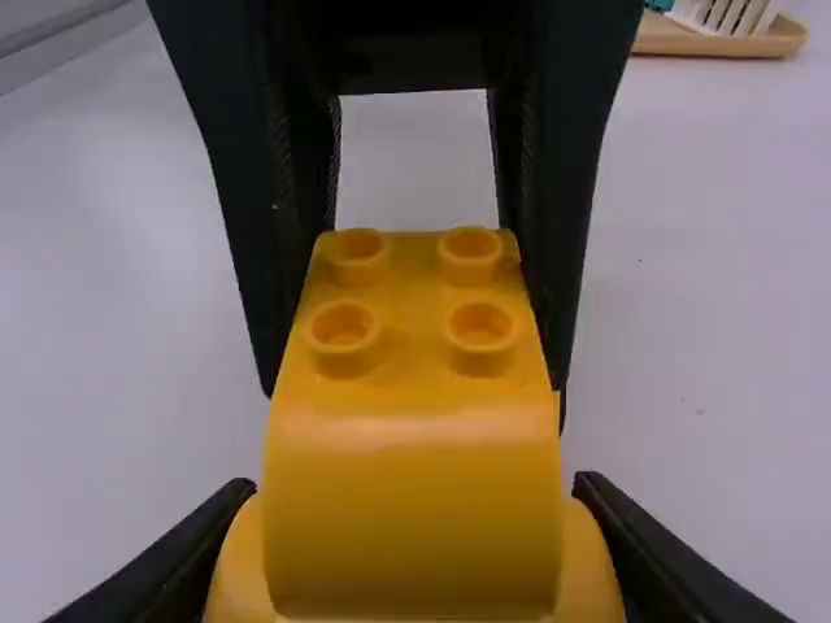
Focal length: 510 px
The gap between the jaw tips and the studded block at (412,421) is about 4.3 cm.
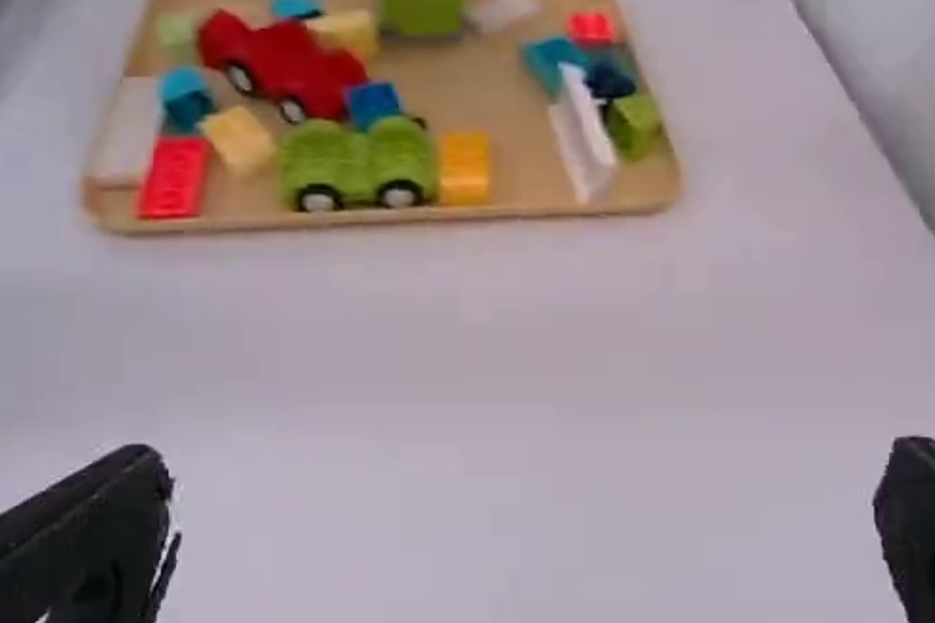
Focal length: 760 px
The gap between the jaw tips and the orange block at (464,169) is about 38.8 cm.
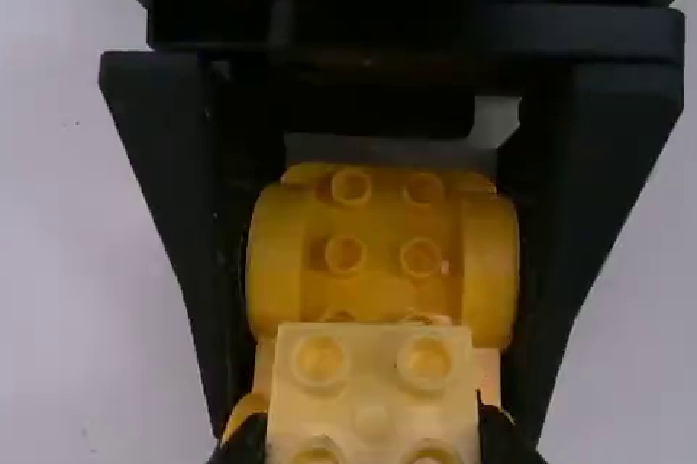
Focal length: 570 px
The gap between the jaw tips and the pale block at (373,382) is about 1.2 cm.
